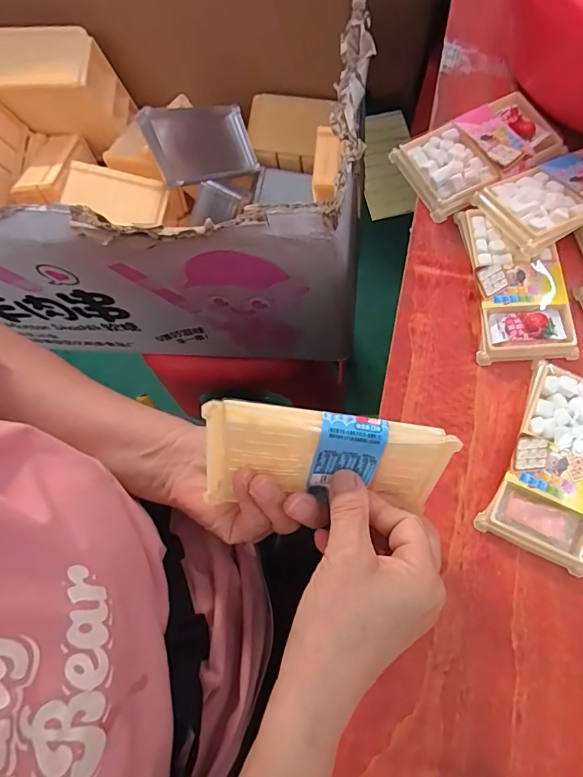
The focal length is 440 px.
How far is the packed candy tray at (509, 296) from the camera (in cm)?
35.7
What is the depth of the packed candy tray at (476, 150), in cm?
38.9
